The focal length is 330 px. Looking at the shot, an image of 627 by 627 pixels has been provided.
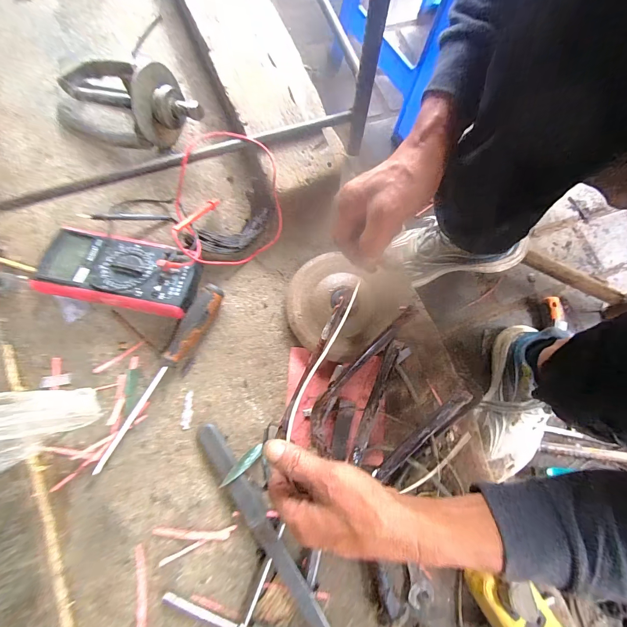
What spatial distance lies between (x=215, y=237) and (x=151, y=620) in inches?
17.04

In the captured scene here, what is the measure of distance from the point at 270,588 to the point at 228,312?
1.036ft

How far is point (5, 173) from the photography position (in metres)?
0.48

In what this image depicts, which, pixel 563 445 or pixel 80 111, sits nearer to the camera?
pixel 80 111

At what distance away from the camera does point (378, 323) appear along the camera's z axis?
0.43 metres

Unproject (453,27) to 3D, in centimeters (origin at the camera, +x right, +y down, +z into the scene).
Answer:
(12.3, -25.2, 29.1)

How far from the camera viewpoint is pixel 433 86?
0.30 metres

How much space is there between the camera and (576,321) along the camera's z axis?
2.163ft

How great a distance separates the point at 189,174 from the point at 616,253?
0.86 meters

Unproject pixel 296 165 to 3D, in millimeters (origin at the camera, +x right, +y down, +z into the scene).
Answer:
(-22, -187, 418)

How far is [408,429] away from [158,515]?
0.30m

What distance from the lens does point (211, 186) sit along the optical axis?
0.48 meters

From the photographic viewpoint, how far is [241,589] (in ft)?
1.17

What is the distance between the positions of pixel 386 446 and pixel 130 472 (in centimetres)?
30.0

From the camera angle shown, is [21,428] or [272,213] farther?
[272,213]

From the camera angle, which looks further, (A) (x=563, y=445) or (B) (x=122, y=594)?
(A) (x=563, y=445)

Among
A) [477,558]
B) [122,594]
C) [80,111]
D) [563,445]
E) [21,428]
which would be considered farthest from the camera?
[563,445]

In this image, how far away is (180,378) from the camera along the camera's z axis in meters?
0.41

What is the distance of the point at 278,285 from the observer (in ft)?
1.45

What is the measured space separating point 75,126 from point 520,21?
1.855 feet

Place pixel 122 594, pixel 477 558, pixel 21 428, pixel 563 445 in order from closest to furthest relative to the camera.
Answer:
pixel 477 558 < pixel 21 428 < pixel 122 594 < pixel 563 445

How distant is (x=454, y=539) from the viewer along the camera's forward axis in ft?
0.78

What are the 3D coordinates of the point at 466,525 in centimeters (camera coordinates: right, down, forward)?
(11.6, 16.0, 25.0)
